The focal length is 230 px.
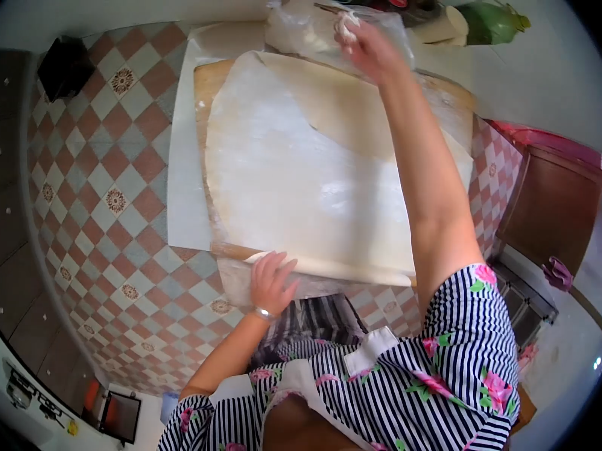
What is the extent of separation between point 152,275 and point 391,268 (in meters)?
1.221

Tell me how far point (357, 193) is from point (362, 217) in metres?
0.061

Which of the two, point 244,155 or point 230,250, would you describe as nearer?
point 244,155

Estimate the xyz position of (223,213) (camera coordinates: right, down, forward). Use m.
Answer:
(-0.166, -0.024, 0.474)

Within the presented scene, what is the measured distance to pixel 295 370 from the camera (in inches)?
11.39

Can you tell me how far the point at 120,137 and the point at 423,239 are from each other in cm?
120.2

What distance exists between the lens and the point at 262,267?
0.462m

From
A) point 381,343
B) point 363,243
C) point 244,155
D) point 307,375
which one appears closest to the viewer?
point 381,343

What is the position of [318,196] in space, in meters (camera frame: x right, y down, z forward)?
(0.039, -0.063, 0.504)

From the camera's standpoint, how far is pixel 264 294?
18.02 inches

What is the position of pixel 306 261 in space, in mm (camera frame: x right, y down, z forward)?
(14, 87, 565)

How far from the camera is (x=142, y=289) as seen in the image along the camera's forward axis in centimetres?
112.3

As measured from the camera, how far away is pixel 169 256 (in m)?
1.066

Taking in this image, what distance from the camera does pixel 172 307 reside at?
3.993 feet

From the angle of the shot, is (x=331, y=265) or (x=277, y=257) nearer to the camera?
(x=277, y=257)

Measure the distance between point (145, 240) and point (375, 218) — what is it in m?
1.081

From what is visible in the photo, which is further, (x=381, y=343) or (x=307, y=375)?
(x=307, y=375)

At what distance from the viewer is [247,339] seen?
41.7 centimetres

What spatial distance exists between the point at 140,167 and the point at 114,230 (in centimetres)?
40.4

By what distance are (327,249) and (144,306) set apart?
1329mm

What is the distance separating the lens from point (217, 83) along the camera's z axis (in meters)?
0.359

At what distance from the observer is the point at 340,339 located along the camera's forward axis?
53.2 cm

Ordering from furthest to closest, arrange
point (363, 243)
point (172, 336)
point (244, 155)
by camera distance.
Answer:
point (172, 336)
point (363, 243)
point (244, 155)
